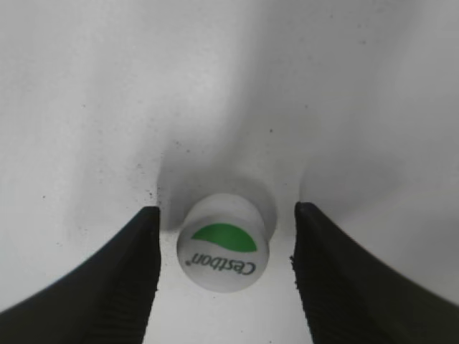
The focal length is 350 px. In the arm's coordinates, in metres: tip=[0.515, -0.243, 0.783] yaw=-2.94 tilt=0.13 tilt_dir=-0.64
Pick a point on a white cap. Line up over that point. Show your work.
White cap: pixel (223, 251)
Going straight down, the gripper lands at: (227, 232)
Gap right in the image: about -0.001 m
Gap up in the image: about -0.003 m
Image right, in the arm's axes = (cos(yaw), sin(yaw)) = (cos(-2.94), sin(-2.94)) = (-0.980, -0.200)
Image up, in the arm's axes = (-sin(yaw), cos(yaw)) = (0.200, -0.980)
Move = gap right * image right + gap up * image up = -0.001 * (-0.980, -0.200) + (-0.003) * (0.200, -0.980) = (0.000, 0.003) m
Goal = tip + move = (0.515, -0.243) + (0.000, 0.003) = (0.515, -0.240) m
Distance to move = sqrt(0.000^2 + 0.003^2) = 0.003 m
Already lined up (within 0.02 m)? 0.003 < 0.02, so yes
